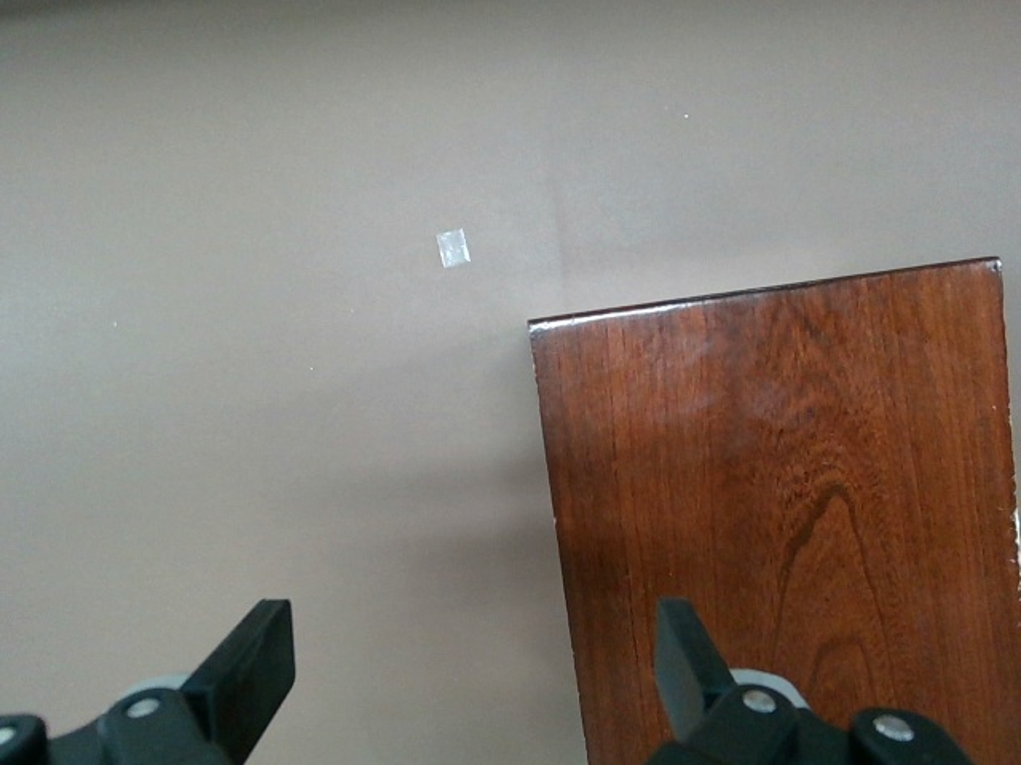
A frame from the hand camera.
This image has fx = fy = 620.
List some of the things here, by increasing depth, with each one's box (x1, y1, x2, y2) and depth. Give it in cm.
1. brown wooden board: [530, 260, 1021, 765], 33.9 cm
2. small white square sticker: [437, 230, 471, 268], 53.9 cm

